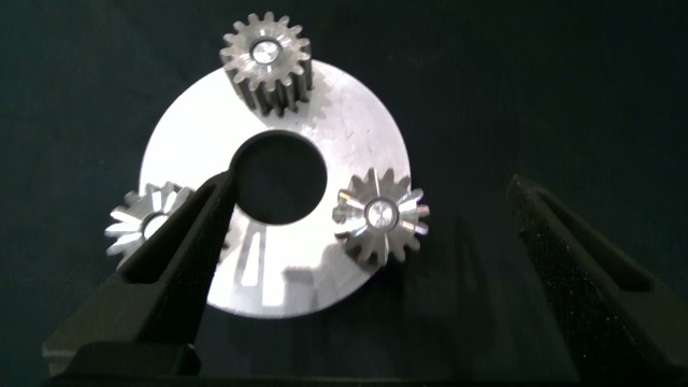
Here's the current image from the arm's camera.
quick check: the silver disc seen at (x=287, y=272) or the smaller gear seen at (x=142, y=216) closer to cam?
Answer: smaller gear
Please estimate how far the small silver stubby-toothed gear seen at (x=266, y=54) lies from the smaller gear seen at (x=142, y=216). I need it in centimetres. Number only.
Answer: 9.1
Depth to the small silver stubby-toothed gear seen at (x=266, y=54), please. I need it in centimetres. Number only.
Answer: 16.4
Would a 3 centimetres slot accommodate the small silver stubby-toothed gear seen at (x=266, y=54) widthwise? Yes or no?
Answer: No.
